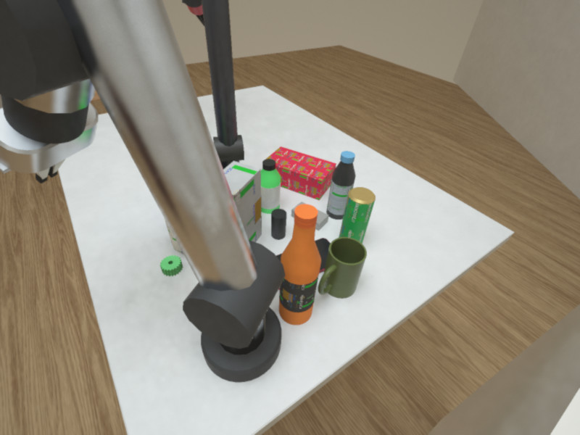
checking depth order, point (306, 289) or the cylinder near (278, 224) nearer the camera? Answer in a sentence.
Point (306, 289) is nearer.
Can you tell how far the gear near (171, 265) is from the camera? Tell me briefly.
Depth: 58.4cm.
How far does the can near (357, 213) lie from the point of view of this shot? Tell me briefly.
Somewhere near 59.3cm.
Which has more distance from the camera: the box near (303, 172) or point (114, 366)? Answer in a sentence.
That would be the box near (303, 172).
Is it more than 60cm from the camera to point (56, 108)? (Y/N)
N
Distance of point (373, 227) from the lens? Answer in a sentence.
It's 72.1cm away.
Roughly how much farther back than point (298, 403) is point (549, 242)? Tell me briefly.
Roughly 158.4cm.
